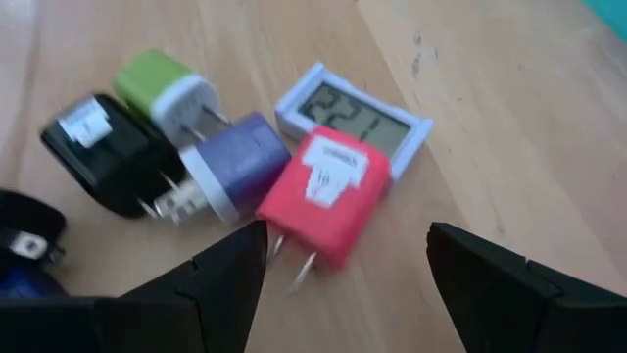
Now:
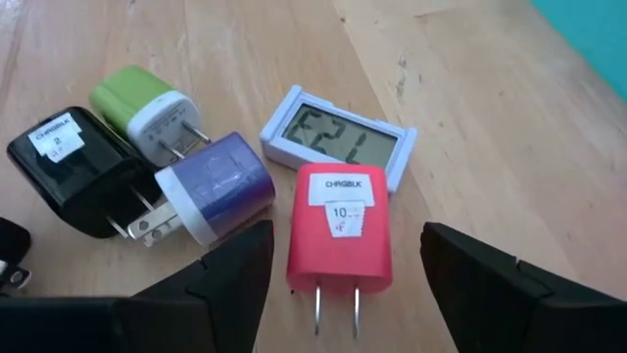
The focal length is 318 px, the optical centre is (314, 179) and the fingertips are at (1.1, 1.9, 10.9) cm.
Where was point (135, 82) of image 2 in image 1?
[155, 67]
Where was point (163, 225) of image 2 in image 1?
[188, 203]
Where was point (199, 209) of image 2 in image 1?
[223, 188]
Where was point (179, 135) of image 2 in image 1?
[199, 117]
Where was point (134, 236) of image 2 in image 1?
[163, 215]
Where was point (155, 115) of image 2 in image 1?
[176, 98]
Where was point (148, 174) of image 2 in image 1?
[173, 155]
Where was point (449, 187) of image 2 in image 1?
[467, 162]
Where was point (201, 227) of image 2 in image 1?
[224, 205]
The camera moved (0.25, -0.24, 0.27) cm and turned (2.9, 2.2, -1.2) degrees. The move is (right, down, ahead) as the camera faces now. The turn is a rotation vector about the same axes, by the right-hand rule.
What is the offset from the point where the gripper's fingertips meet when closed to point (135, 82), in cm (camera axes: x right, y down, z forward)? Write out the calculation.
Match in image 1: (155, 67)
Lens distortion: small
Without the rotation = (155, 67) rotated by (-2.9, -2.2, 1.2) degrees = (145, 79)
Parallax in x = 145 - 135 = 10 px
Pixels from centre = 145 - 314 = -169 px
Depth = (focal length * move right - pixels from centre * move ahead) / parallax = (318 * 0.25 - (-169) * 0.27) / 10 = (79.5 - (-45.63)) / 10 = 125.13 / 10 = 12.5 cm
Right of the camera = (x - centre x) * depth / focal length = (135 - 314) * 12.5 / 318 = -7.0 cm
Down from the camera = (y - centre y) * depth / focal length = (82 - 179) * 12.5 / 318 = -3.8 cm
From the fingertips = (right, down, depth) - fingertips = (-7.0, -3.8, 12.5) - (1.1, 1.9, 10.9) = (-8.1, -5.7, 1.6) cm
Between the fingers? no
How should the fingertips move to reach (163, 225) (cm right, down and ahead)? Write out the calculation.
Match in image 1: (188, 203)
Lens distortion: small
Without the rotation = (188, 203) rotated by (-2.9, -2.2, 1.2) degrees = (172, 217)
Parallax in x = 172 - 163 = 9 px, too small to triangulate
Depth by eye: about 11.2 cm
Right of the camera = (x - centre x) * depth / focal length = (163 - 314) * 11.2 / 318 = -5.3 cm
Down from the camera = (y - centre y) * depth / focal length = (225 - 179) * 11.2 / 318 = 1.6 cm
From the fingertips = (right, down, depth) - fingertips = (-5.3, 1.6, 11.2) - (1.1, 1.9, 10.9) = (-6.4, -0.3, 0.3) cm
Between the fingers? no
